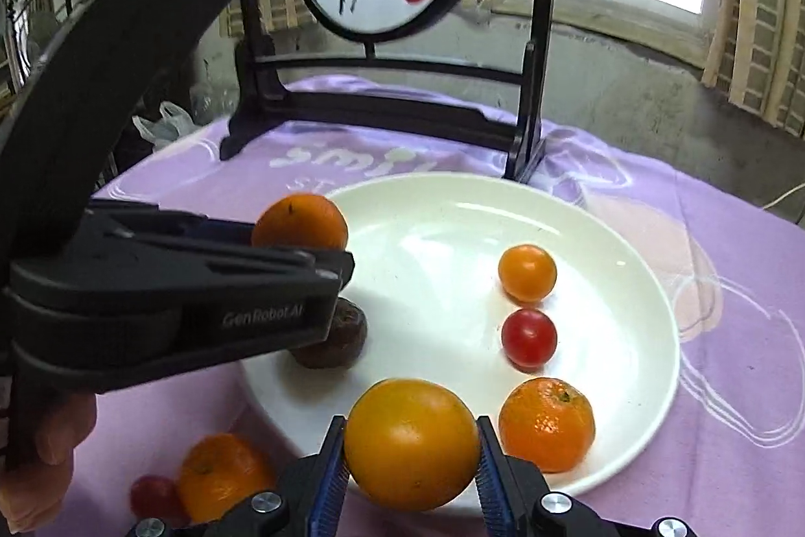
the white oval plate or the dark brown fruit at (347, 336) farther away ... The white oval plate
the small red tomato at (527, 333) est. width ... 0.03 m
d(the dark brown fruit at (347, 336), the small red tomato at (527, 333)) ... 0.09 m
